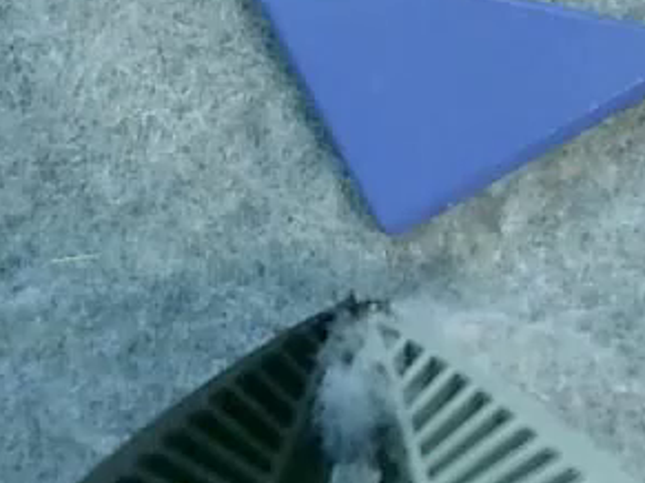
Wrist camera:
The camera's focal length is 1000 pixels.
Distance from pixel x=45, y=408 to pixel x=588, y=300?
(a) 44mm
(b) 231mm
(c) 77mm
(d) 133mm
c
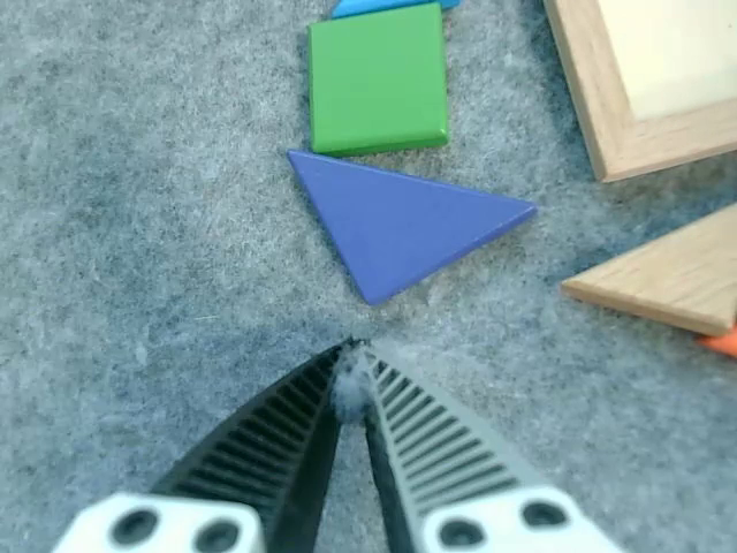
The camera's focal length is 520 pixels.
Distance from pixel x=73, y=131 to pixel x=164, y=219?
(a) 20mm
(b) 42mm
b
